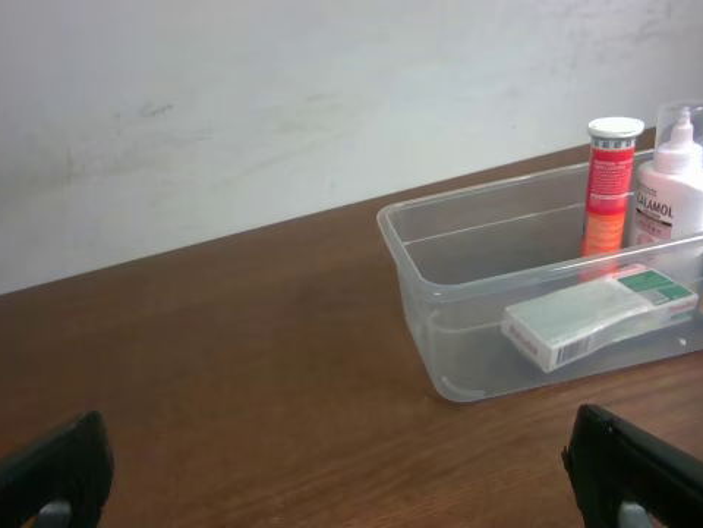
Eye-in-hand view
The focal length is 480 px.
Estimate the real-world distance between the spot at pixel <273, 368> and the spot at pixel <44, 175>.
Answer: ~382 mm
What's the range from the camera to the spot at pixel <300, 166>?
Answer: ~618 mm
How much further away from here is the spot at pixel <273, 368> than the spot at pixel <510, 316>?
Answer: ~103 mm
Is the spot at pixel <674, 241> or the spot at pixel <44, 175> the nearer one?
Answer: The spot at pixel <674, 241>
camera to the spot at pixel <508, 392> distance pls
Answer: ~323 mm
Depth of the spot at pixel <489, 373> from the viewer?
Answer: ~310 mm
